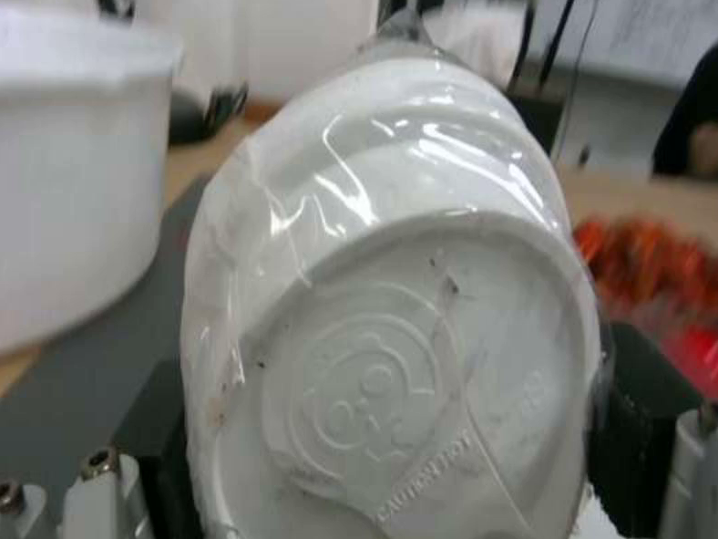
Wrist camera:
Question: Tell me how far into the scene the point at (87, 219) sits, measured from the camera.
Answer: Roughly 18.5 centimeters.

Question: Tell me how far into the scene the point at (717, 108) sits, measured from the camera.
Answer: Roughly 163.7 centimeters.

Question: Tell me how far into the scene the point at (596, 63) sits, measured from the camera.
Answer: Roughly 238.0 centimeters.

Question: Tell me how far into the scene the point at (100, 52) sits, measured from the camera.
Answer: Roughly 29.4 centimeters.

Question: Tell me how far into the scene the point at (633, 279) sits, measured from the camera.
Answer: Roughly 26.8 centimeters.

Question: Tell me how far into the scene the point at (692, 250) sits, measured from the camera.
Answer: Roughly 28.6 centimeters.

